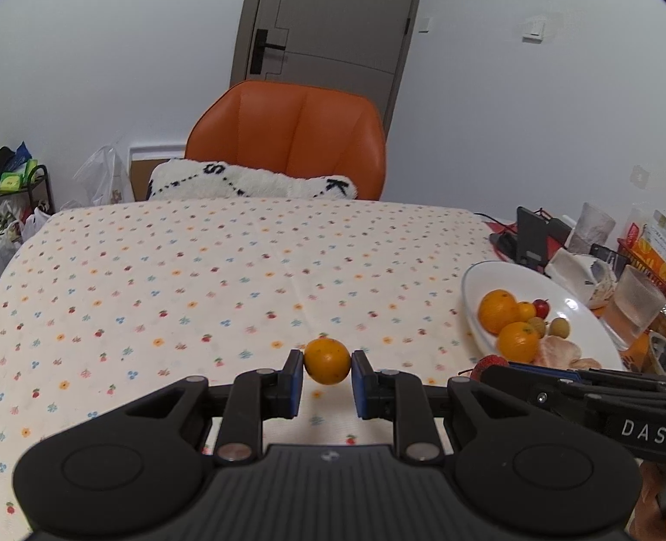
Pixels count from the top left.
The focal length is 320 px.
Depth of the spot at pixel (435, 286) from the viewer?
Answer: about 13.1 in
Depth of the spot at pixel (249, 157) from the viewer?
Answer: about 28.6 in
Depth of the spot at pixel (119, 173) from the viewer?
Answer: about 46.1 in
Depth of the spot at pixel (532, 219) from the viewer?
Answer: about 16.8 in
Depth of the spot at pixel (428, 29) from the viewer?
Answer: about 48.5 in
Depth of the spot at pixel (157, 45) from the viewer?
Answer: about 40.8 in
